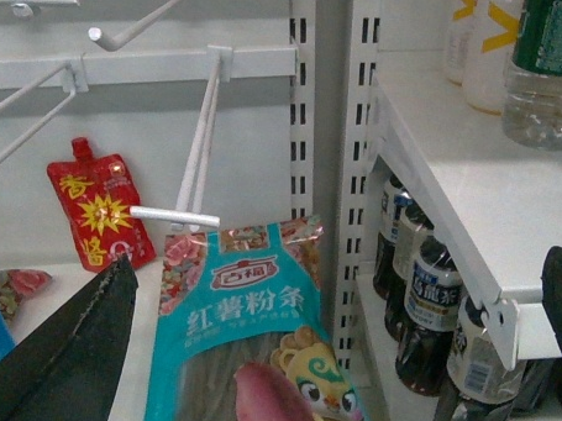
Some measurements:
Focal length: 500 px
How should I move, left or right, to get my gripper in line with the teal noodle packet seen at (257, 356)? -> For the teal noodle packet seen at (257, 356), it's left.
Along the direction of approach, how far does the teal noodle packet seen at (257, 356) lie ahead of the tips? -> 0.224 m.
